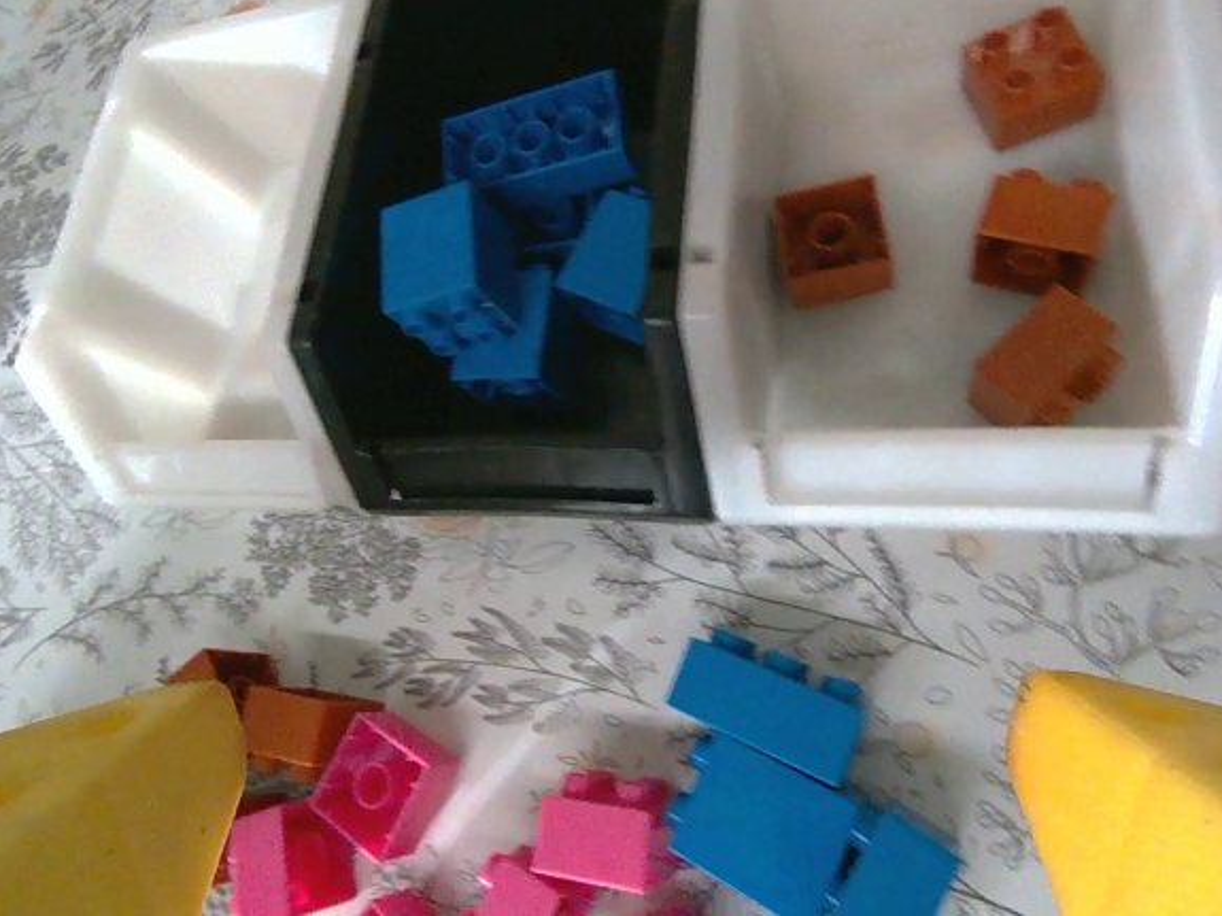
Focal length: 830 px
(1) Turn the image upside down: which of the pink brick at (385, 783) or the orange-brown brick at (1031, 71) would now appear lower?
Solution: the orange-brown brick
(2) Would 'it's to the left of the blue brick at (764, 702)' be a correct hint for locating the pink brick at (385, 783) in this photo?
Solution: yes
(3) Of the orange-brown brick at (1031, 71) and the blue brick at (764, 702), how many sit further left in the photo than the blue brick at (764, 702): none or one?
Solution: none
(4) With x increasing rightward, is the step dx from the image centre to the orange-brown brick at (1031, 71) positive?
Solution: yes
